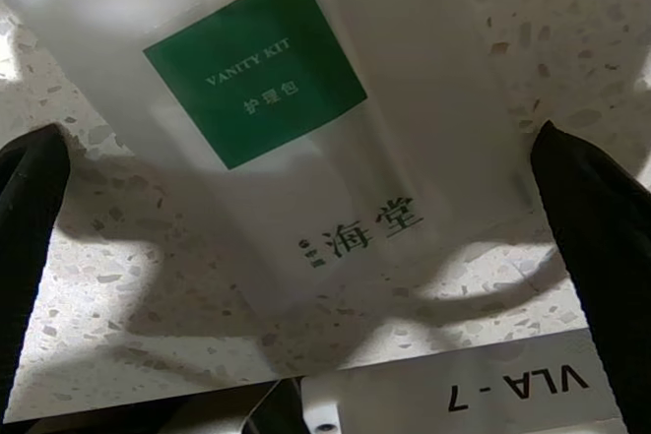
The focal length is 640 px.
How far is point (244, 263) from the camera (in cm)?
14.7
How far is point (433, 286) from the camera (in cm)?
15.4
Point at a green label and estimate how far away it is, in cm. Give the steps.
Pixel: (255, 67)
Edge pixels: (187, 114), (333, 32)
Apparent size = sqrt((333 - 187)^2 + (114 - 32)^2) = 167 px
Actual size ≈ 3.1 cm
Distance from the camera = focal length * actual size / apparent size = 640 * 3.1 / 167 = 11.9 cm
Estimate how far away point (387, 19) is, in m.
0.109
